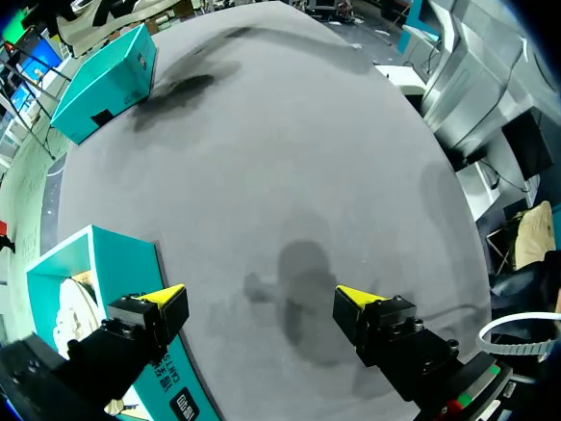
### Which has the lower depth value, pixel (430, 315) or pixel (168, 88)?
Pixel (430, 315)

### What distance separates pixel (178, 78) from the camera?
Around 40.9 centimeters

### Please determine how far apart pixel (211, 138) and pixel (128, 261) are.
Around 25.4 centimeters

